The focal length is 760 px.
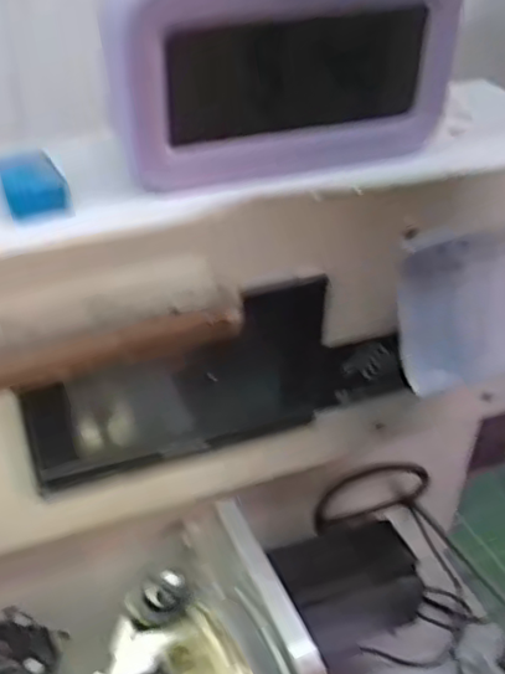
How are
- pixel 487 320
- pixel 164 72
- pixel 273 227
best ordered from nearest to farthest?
pixel 164 72, pixel 273 227, pixel 487 320

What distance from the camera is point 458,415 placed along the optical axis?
0.44 metres

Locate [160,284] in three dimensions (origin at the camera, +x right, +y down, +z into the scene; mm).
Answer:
(-23, -13, 192)

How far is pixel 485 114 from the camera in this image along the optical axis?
43.4 centimetres

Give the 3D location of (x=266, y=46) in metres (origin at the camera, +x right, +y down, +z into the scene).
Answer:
(0.004, -0.108, 0.294)

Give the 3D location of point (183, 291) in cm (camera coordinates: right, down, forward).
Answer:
(-1.8, -1.1, 19.0)

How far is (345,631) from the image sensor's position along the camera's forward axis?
20.13 inches

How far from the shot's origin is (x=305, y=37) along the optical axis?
0.986 feet

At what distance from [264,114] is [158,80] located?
0.158 feet

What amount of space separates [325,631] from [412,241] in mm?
297

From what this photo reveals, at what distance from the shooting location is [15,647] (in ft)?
1.29

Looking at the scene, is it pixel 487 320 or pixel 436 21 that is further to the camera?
pixel 487 320

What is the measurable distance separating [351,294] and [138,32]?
0.14 metres

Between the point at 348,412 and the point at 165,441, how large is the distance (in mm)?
97

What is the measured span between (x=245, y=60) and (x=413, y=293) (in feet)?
0.43

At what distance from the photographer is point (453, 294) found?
0.37 metres

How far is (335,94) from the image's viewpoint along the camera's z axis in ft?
1.06

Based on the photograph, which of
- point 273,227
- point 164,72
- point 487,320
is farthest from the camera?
point 487,320

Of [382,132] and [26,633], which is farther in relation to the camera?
[26,633]

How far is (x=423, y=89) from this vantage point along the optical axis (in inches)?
13.13

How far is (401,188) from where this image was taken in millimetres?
325

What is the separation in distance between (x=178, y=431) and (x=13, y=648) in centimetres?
14.8

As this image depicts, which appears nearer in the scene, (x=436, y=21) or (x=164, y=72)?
(x=164, y=72)
